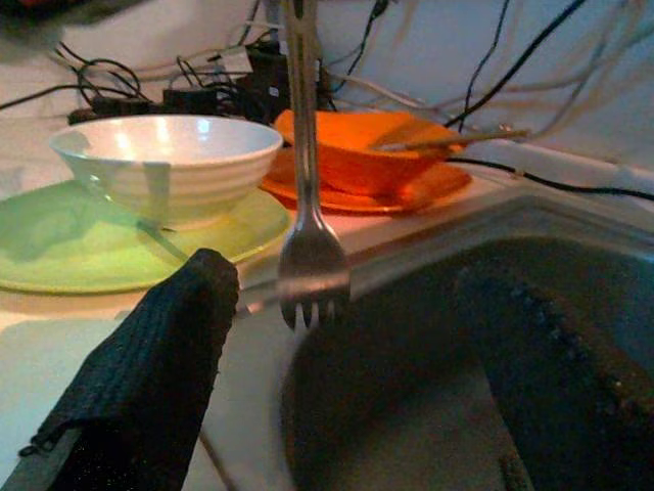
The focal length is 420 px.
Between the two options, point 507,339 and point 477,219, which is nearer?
point 507,339

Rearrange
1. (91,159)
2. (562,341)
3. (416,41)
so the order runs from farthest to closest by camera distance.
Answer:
(416,41)
(91,159)
(562,341)

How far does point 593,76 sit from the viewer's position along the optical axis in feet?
1.333

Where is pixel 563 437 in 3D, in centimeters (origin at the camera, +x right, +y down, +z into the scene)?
(3.8, 3.2, 6.6)

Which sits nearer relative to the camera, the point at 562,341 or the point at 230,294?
the point at 562,341

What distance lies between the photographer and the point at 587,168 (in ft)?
1.424

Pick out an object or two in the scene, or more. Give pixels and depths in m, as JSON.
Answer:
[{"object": "fork", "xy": [310, 262], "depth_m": 0.141}]

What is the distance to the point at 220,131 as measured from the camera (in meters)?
0.355

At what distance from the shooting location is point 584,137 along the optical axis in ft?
1.426

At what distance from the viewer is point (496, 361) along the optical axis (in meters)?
0.084

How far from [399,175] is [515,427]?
31.1cm

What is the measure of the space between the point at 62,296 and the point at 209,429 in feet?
0.443

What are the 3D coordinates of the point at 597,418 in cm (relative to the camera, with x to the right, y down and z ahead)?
(4.0, 2.7, 6.0)

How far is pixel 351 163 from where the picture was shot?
352mm

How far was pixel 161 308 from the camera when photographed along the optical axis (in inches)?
2.86

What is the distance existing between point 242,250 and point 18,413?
14.6cm

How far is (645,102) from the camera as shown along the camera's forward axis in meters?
0.384

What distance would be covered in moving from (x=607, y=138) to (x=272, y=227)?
363 mm
